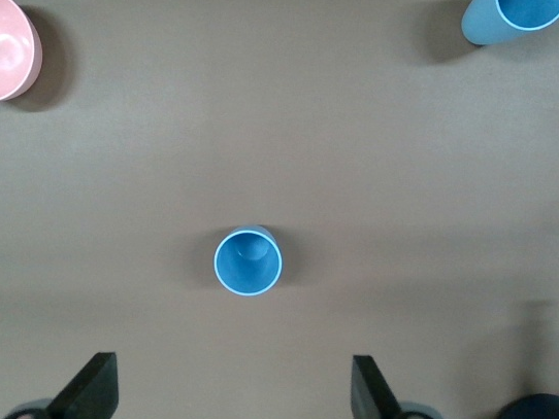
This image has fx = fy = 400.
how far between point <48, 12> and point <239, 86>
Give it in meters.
about 0.270 m

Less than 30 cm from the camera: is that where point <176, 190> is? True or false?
false

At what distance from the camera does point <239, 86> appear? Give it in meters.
about 0.535 m

